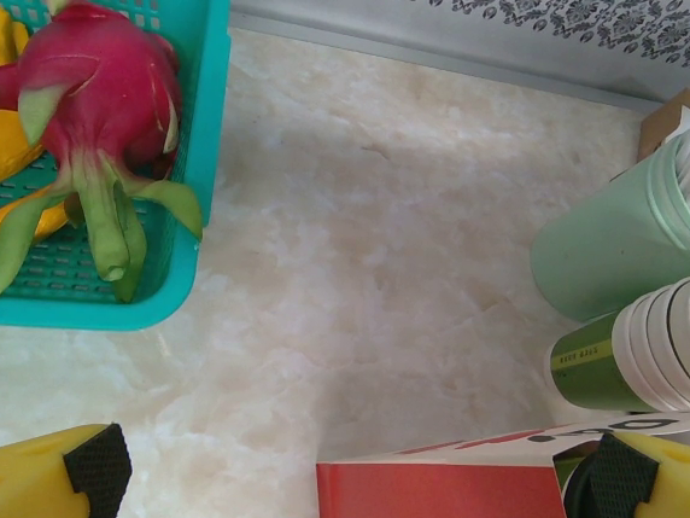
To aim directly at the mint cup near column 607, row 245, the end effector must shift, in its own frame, down.
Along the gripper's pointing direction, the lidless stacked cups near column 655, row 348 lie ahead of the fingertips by 17.5 cm.
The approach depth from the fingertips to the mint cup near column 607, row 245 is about 26.9 cm.
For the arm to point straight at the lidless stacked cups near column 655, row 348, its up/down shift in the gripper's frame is 9.4 cm down.
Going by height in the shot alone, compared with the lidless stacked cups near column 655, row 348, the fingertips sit lower.
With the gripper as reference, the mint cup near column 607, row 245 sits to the right.
